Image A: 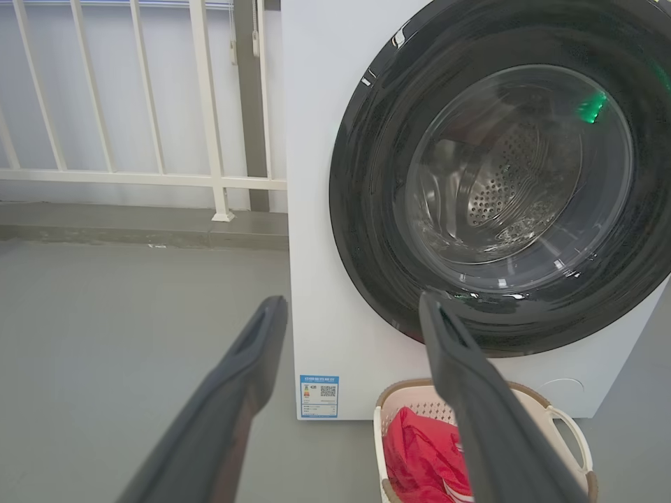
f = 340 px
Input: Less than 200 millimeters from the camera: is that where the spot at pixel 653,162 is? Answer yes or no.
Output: No.
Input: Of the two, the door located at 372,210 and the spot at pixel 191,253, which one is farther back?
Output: The spot at pixel 191,253.
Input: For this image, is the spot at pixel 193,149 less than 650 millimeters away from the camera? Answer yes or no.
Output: No.
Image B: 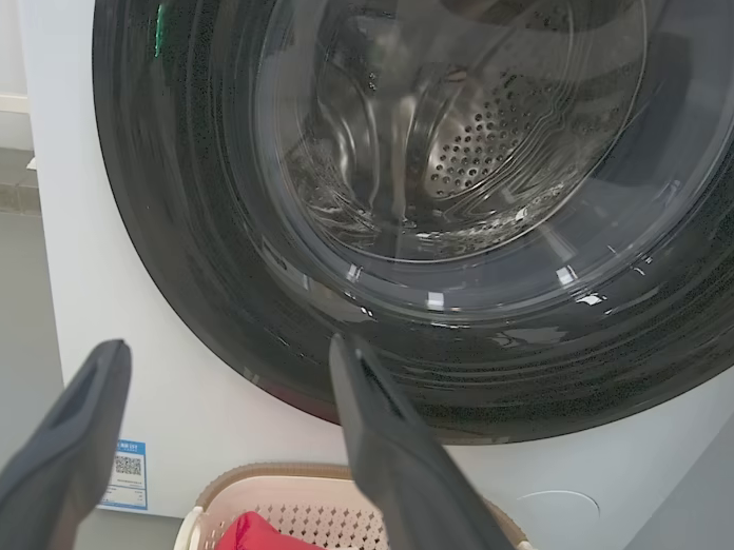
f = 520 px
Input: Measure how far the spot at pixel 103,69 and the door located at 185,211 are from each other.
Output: Approx. 98 millimeters.
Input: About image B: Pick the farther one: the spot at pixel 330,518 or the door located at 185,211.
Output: The spot at pixel 330,518.
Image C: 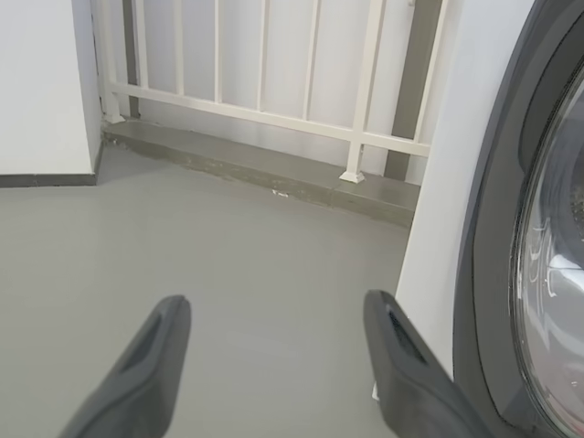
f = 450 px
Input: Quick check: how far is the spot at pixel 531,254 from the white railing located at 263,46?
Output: Approx. 1017 millimeters.
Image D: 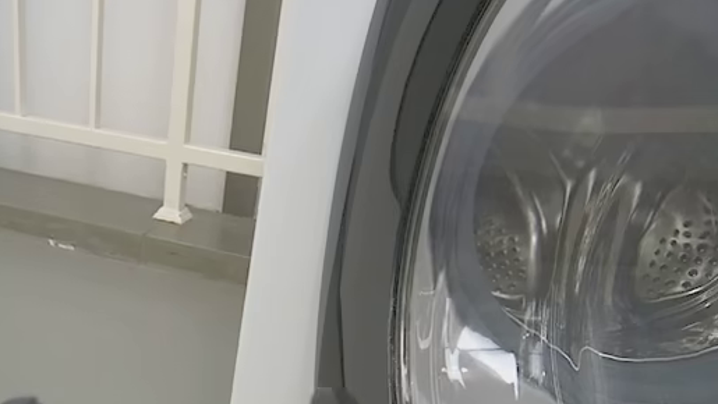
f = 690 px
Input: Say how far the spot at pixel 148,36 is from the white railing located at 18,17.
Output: Approx. 240 millimeters.
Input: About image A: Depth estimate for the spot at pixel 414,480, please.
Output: Approx. 444 millimeters.
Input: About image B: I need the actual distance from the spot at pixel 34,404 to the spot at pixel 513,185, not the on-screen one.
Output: Approx. 546 millimeters.
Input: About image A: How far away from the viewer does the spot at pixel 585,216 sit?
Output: Approx. 440 millimeters.
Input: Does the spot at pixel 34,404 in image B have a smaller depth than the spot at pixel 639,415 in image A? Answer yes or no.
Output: Yes.
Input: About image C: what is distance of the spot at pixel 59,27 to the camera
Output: Approx. 1186 millimeters.
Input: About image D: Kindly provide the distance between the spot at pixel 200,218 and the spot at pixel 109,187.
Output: Approx. 227 millimeters.
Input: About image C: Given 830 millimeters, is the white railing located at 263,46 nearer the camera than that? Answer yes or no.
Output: No.
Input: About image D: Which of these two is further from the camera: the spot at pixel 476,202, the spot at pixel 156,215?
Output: The spot at pixel 156,215.
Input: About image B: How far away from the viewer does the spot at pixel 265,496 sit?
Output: Approx. 433 millimeters.
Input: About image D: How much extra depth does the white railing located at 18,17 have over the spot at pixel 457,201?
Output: Approx. 678 millimeters.
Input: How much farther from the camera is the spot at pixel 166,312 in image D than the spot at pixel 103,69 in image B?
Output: 768 millimeters.
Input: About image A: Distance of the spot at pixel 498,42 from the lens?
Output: Approx. 331 millimeters.
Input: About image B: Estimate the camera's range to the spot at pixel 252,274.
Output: Approx. 354 millimeters.
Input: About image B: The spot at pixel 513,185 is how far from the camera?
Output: Approx. 400 millimeters.
